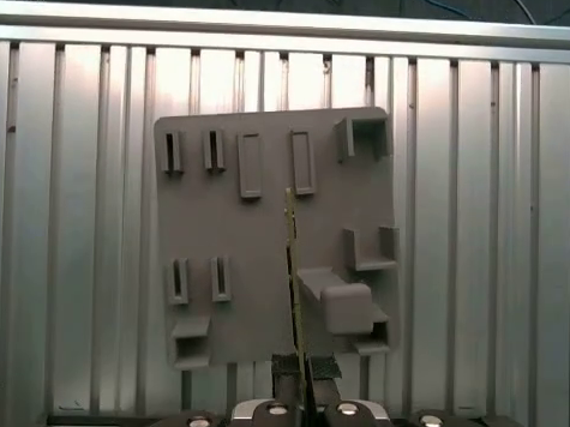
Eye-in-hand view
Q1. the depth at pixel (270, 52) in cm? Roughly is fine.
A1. 43

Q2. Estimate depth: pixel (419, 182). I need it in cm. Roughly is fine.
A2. 44

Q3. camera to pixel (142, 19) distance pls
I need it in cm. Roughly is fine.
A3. 41

